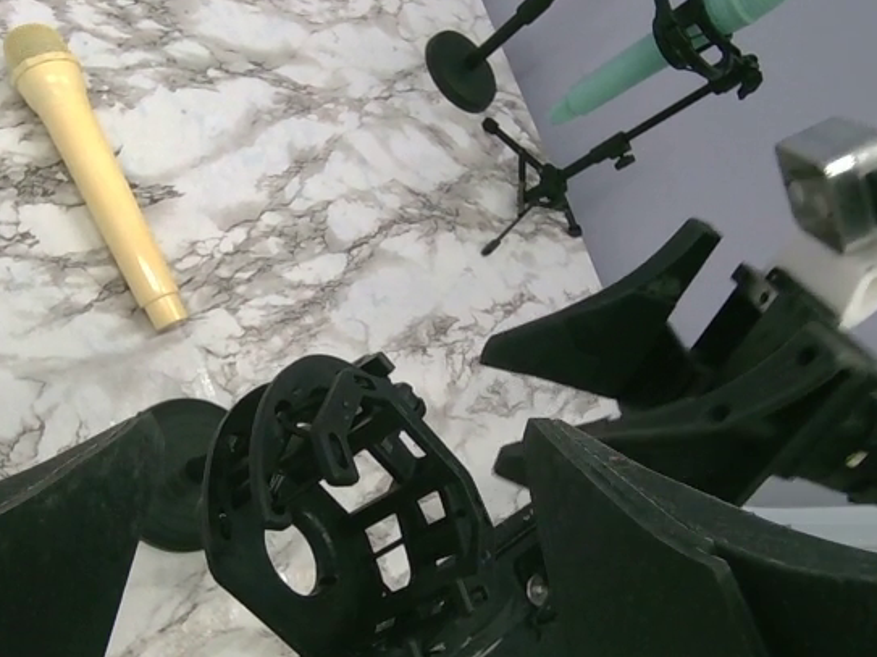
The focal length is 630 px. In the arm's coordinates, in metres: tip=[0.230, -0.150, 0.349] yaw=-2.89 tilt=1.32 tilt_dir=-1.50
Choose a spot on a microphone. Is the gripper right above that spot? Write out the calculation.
Microphone: pixel (47, 76)
Spot straight below the gripper: (263, 467)
Error right in the image ≈ -0.076 m
Error up in the image ≈ 0.308 m
Image right, in the arm's axes = (cos(yaw), sin(yaw)) = (cos(-2.89), sin(-2.89)) = (-0.969, -0.249)
Image up, in the arm's axes = (-sin(yaw), cos(yaw)) = (0.249, -0.969)
Move = error right · image right + error up · image up = -0.076 · (-0.969, -0.249) + 0.308 · (0.249, -0.969) = (0.150, -0.280) m
New position = tip + move = (0.230, -0.150) + (0.150, -0.280) = (0.380, -0.430) m
Length of the move = √(0.150² + (-0.280)²) = 0.318 m
Lined up (within 0.02 m)? 0.318 ≥ 0.02, so no
